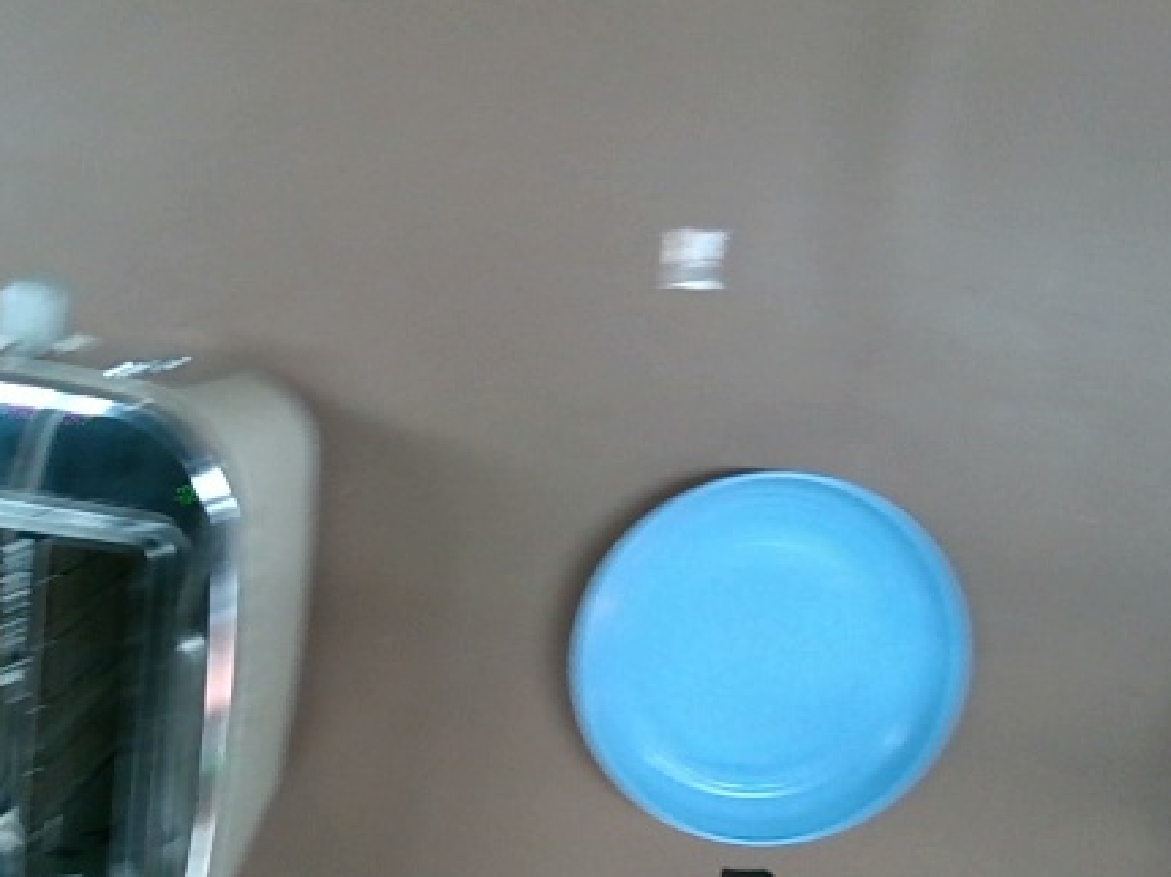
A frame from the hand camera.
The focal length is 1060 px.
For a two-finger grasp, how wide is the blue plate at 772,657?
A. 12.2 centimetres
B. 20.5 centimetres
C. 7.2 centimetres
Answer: B.
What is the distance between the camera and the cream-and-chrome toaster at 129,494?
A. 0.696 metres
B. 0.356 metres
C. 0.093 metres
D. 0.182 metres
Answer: B.
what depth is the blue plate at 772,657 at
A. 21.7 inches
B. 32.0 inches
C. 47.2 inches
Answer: A.
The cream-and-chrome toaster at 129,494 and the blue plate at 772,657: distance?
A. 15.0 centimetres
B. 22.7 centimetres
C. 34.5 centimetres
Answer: C.
